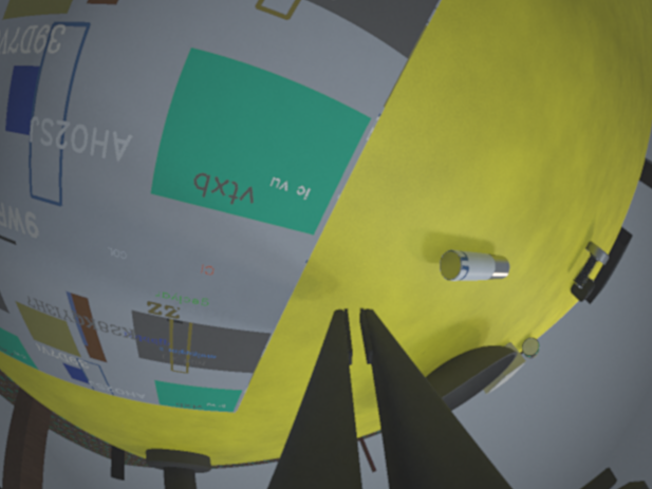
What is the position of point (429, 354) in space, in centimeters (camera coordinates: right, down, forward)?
(8.3, 8.8, 18.1)

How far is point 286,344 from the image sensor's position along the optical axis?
0.118 m

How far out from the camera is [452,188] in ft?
0.305

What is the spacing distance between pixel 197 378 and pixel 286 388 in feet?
0.241

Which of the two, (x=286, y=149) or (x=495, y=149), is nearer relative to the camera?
(x=286, y=149)

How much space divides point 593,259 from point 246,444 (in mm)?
473

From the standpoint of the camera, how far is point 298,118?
4.8 cm

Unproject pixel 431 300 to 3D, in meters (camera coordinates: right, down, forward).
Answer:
(0.059, 0.032, 0.133)

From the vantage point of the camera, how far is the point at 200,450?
8.13 inches

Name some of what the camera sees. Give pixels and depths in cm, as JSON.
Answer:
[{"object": "bolt", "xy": [594, 257], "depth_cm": 19.7}, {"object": "bowl", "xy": [468, 370], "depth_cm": 16.3}, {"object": "charger", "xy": [583, 292], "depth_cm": 25.5}, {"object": "battery", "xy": [472, 266], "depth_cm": 10.5}, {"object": "book", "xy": [175, 170], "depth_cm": 4.6}]

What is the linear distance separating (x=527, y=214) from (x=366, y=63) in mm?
139

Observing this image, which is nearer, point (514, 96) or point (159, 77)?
point (159, 77)

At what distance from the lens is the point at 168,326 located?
69mm

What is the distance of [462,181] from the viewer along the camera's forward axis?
0.303 feet

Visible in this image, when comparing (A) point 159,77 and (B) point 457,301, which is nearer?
(A) point 159,77

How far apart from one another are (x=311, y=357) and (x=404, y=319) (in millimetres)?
56

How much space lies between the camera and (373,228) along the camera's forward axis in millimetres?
93

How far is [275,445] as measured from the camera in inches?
9.20
